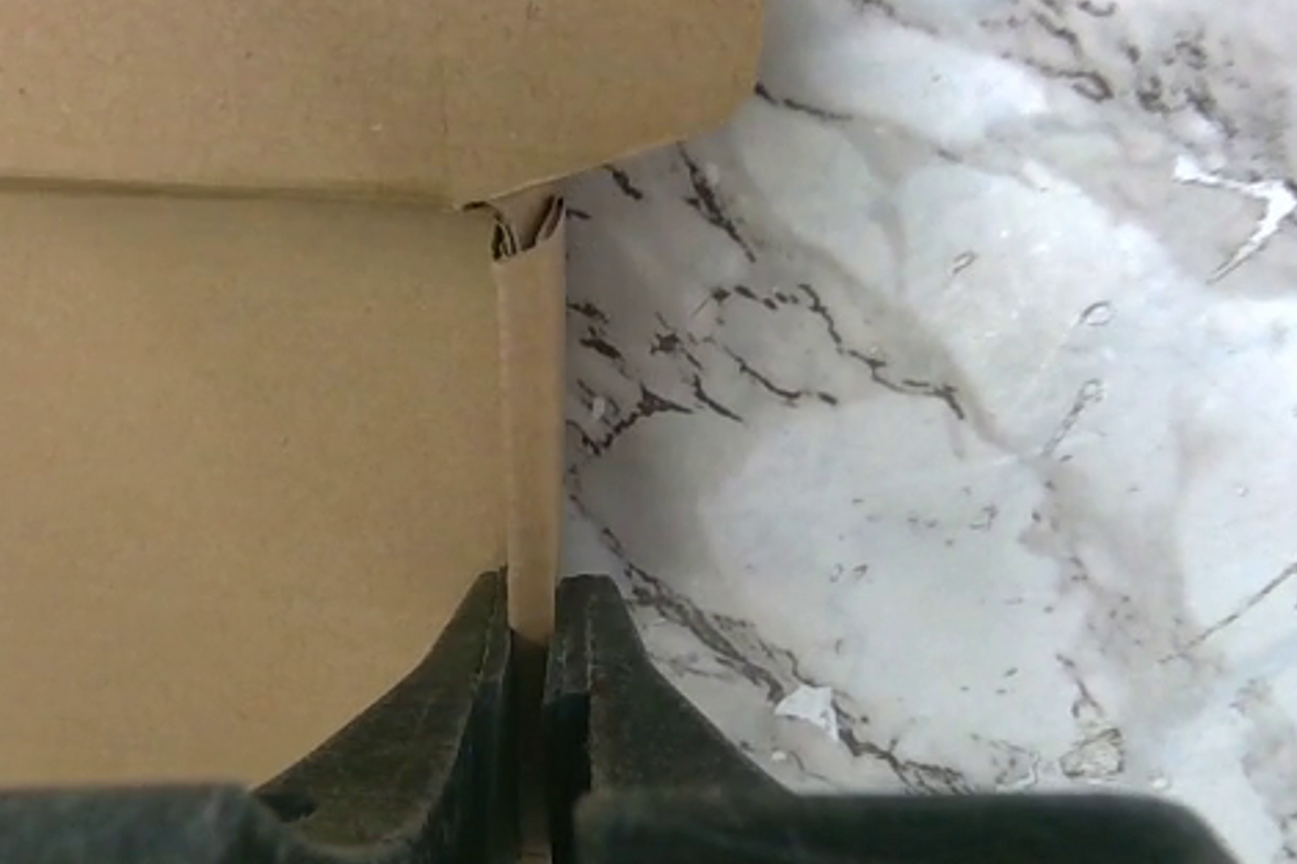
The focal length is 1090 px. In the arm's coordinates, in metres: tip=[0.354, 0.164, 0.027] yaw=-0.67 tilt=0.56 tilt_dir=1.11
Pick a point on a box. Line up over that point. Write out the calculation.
Box: at (120, 340)
Spot straight below the gripper: (556, 553)
Offset right in the image ~ -0.060 m
Offset up in the image ~ 0.033 m
Image right, in the arm's axes = (cos(yaw), sin(yaw)) = (cos(-0.67), sin(-0.67)) = (0.784, -0.621)
Image up, in the arm's axes = (-sin(yaw), cos(yaw)) = (0.621, 0.784)
Move = offset right * image right + offset up * image up = -0.060 * (0.784, -0.621) + 0.033 * (0.621, 0.784) = (-0.027, 0.063) m
Target = tip + move = (0.354, 0.164) + (-0.027, 0.063) = (0.327, 0.227) m
Length of the move = sqrt((-0.027)**2 + 0.063**2) = 0.069 m
Already lined up (within 0.02 m)? 0.069 >= 0.02, so no
